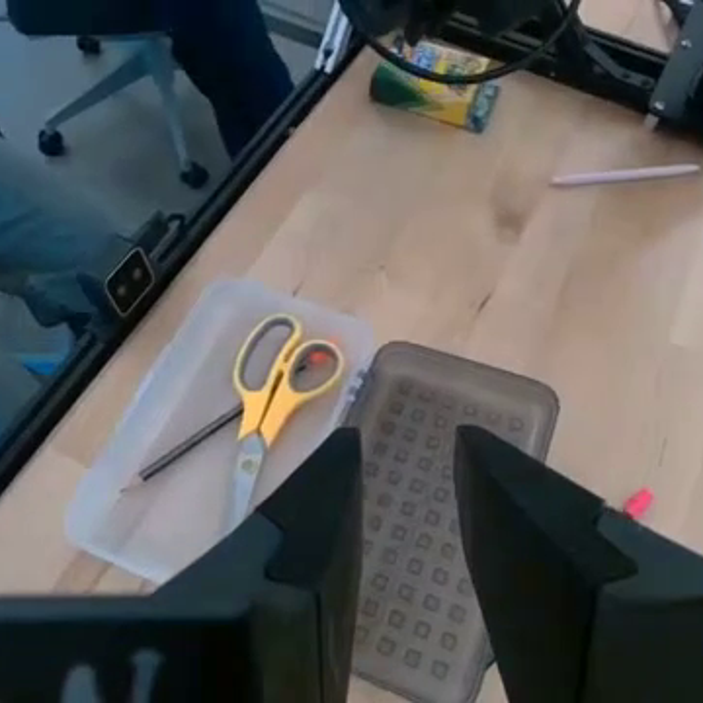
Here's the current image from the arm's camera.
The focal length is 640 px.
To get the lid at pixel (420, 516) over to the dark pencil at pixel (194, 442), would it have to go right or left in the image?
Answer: left
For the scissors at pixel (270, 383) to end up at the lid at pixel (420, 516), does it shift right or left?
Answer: right
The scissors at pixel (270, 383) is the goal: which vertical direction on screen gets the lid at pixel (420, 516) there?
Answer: up
